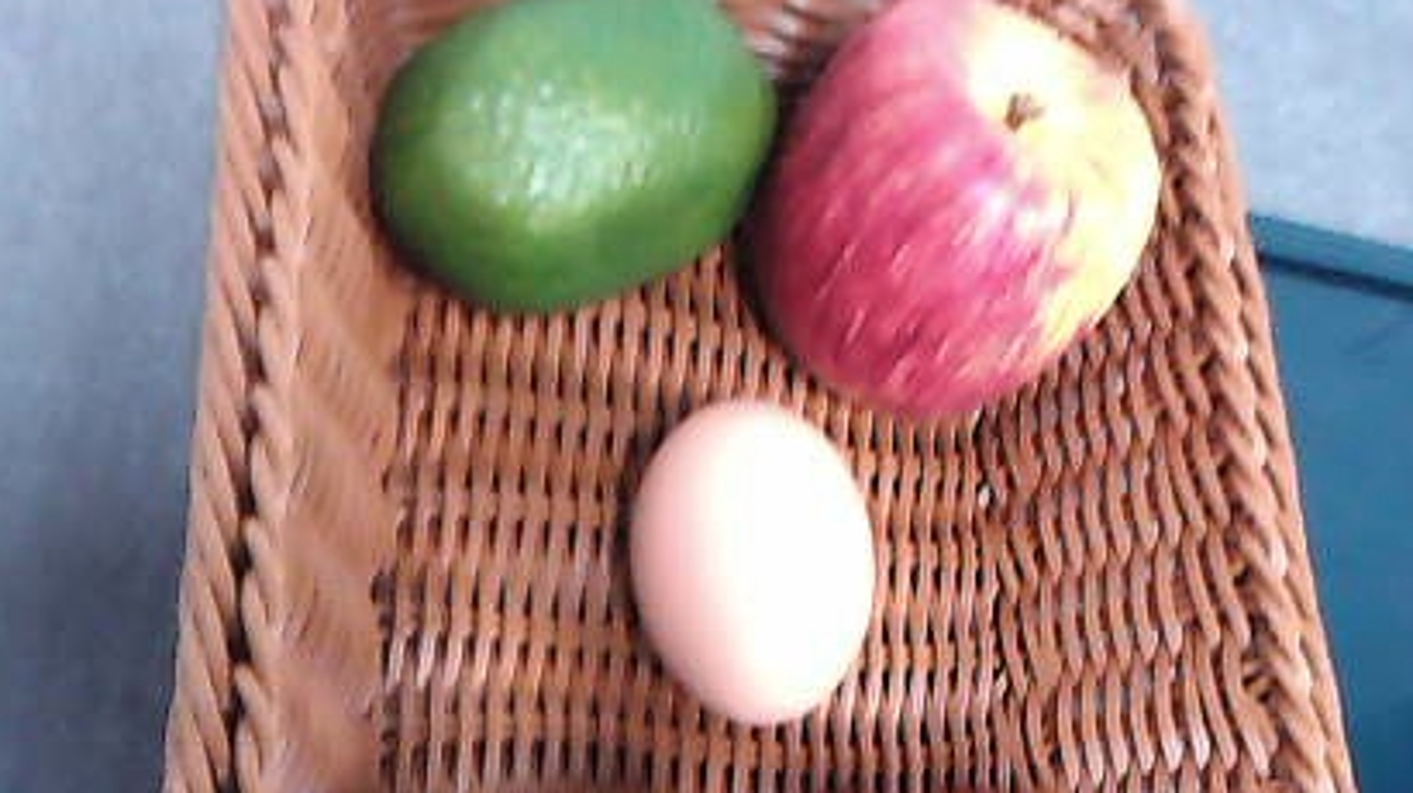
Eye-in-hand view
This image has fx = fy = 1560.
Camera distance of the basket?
I'd say 27.5 cm.
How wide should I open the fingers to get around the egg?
Probably around 4.3 cm.
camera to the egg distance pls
It's roughly 26.9 cm from the lens.
